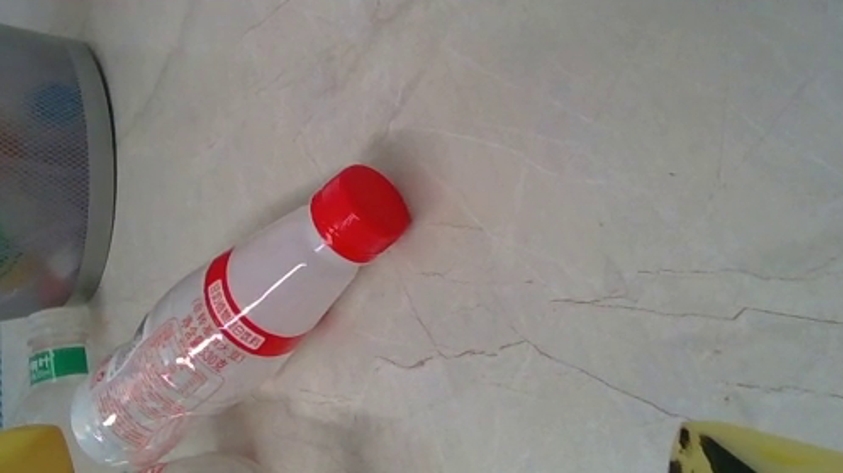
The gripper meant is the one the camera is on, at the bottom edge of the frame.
required lateral move for the green label seen at (51, 365) ... left
the bottle seen at (228, 324) lateral displacement from the jaws ... left: 5.0cm
the bottle seen at (228, 324) depth along approach from the fingertips ... 13.4cm
forward gap from fingertips along the approach axis to the green label seen at (51, 365) ... 27.9cm
